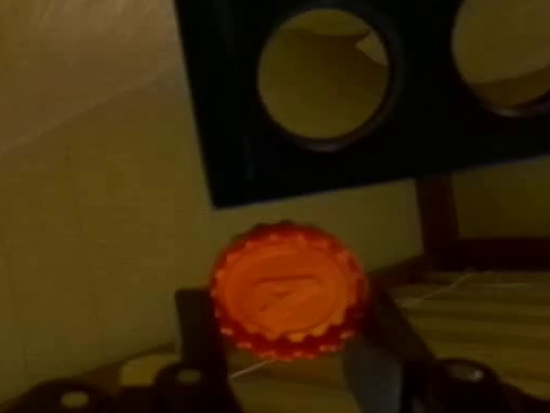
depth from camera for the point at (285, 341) Approx. 0.149 m
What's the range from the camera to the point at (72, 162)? Approx. 1.451 m
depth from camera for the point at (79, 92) Approx. 0.522 m
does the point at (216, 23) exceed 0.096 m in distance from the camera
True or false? True
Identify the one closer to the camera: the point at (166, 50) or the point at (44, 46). The point at (44, 46)
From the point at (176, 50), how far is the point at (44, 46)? Approx. 0.107 m
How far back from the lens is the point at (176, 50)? Approx. 0.529 m
